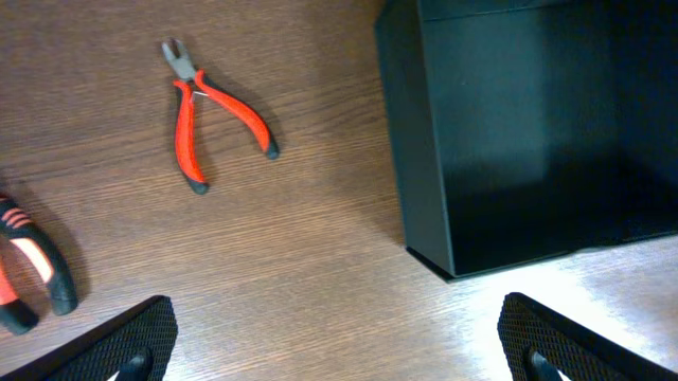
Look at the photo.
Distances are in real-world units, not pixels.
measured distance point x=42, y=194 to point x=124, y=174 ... 5.9 centimeters
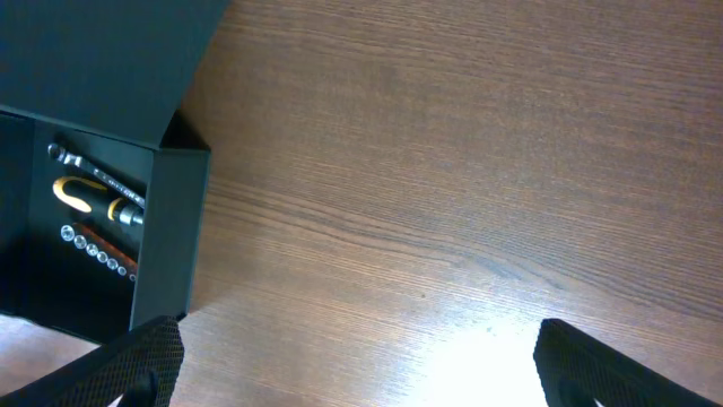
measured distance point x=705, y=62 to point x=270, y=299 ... 43.8 centimeters
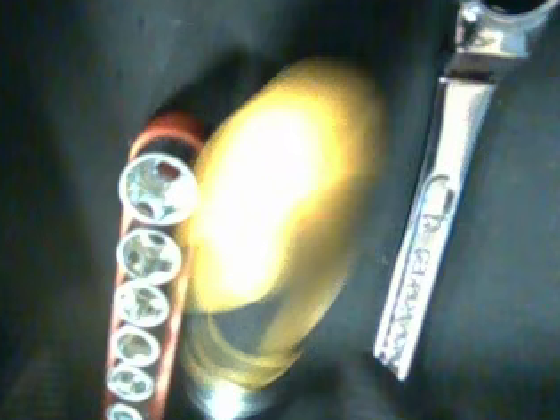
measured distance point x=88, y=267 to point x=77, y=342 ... 2.8 centimeters
